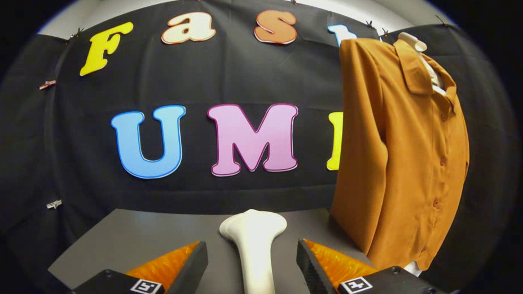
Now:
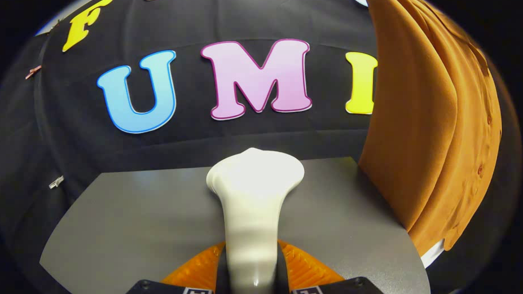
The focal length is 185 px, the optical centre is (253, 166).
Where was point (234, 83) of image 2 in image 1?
[233, 144]
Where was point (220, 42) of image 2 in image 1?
[224, 104]
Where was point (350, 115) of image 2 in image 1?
[330, 171]
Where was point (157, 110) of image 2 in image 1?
[164, 160]
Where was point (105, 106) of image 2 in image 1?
[116, 146]
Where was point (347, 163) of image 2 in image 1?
[322, 214]
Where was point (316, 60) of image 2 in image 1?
[303, 121]
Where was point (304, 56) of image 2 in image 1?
[293, 120]
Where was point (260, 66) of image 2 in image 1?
[256, 129]
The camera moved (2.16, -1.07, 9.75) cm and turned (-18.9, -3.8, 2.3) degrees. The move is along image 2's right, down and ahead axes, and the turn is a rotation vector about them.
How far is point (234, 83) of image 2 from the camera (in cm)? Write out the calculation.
In image 1: (233, 144)
Lens distortion: too large to triangulate
Depth ≈ 55.9 cm
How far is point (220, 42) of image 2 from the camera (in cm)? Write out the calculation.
In image 1: (224, 104)
Lens distortion: too large to triangulate
Depth ≈ 46.8 cm
